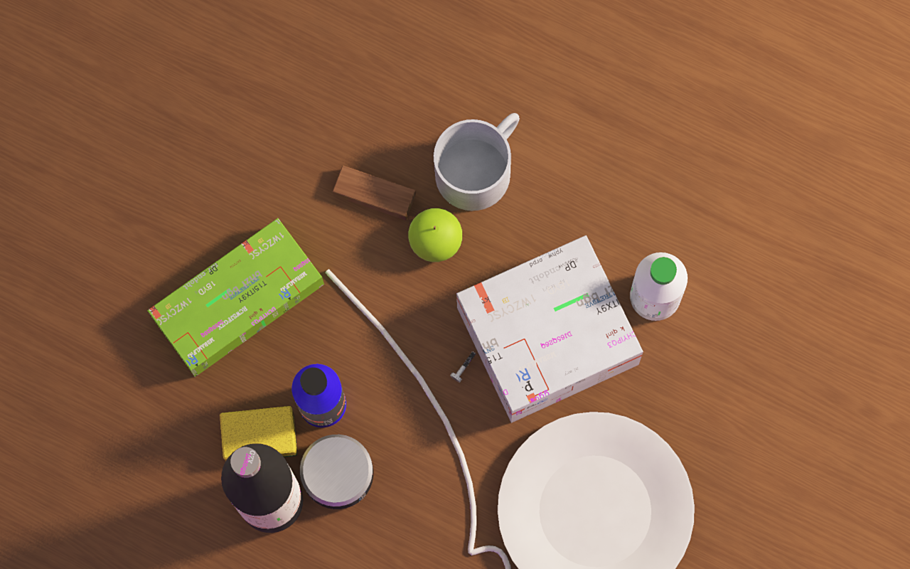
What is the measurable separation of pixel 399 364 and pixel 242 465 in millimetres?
377

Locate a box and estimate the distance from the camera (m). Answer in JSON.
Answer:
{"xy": [549, 328], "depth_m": 2.647}

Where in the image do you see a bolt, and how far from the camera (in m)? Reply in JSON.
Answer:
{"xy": [462, 368], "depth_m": 2.707}

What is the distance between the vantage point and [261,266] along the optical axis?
8.883 feet

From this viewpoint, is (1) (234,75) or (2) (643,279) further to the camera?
(1) (234,75)

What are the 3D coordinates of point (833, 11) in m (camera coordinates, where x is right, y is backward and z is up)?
(0.469, -2.816, 0.339)

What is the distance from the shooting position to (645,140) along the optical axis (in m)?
2.780

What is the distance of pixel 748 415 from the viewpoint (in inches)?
106.30

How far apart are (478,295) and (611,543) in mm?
329

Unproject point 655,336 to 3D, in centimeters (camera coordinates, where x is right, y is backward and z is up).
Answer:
(24.1, -272.3, -6.3)

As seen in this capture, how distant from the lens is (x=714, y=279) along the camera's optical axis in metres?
2.739

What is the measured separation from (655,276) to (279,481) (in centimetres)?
49.2

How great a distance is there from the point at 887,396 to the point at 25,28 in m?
1.148

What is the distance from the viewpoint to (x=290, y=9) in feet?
9.269

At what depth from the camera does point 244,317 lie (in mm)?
2693

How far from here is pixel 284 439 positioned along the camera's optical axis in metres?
2.668

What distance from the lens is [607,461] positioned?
8.809 feet
